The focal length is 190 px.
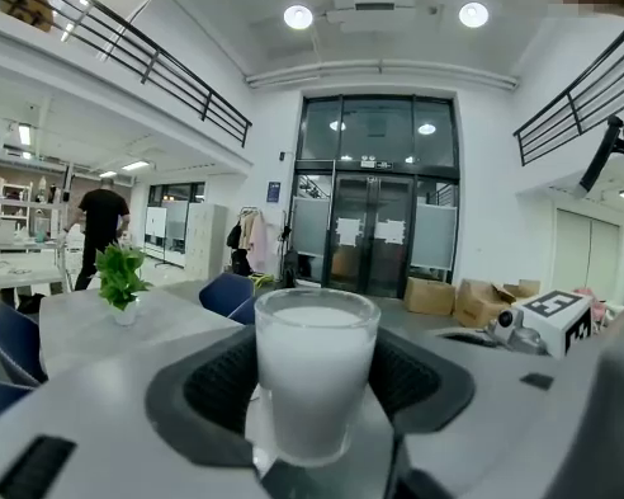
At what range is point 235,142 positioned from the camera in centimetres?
364.9

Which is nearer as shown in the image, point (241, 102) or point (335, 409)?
point (335, 409)

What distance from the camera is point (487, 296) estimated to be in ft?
7.32

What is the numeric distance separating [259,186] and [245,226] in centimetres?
105.8

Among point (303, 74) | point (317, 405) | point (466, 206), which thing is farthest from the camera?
point (303, 74)

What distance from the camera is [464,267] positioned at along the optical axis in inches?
115.95

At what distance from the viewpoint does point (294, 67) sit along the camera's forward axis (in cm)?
314.8

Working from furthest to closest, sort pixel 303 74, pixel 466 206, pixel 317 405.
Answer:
pixel 303 74
pixel 466 206
pixel 317 405

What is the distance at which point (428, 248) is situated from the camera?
3.43 m

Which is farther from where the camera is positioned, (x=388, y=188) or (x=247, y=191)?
(x=247, y=191)

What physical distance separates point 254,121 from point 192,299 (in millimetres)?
4111

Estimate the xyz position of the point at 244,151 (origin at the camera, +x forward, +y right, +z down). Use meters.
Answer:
(3.675, -1.465, -2.082)

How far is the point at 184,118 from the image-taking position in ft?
7.16

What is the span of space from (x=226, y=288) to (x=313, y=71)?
15.085 feet

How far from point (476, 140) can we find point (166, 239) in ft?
27.09

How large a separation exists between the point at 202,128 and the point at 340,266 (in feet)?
11.79

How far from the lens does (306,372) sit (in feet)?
0.27

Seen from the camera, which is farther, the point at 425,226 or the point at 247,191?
the point at 247,191

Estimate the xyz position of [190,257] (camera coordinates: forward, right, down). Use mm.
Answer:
(4089, -2844, 213)

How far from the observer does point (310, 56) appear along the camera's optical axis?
10.380 feet

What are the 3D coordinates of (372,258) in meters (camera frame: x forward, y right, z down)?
(3.724, 1.199, 0.185)

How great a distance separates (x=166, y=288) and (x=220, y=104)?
148.41 inches

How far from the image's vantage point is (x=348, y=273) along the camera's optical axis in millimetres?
3875
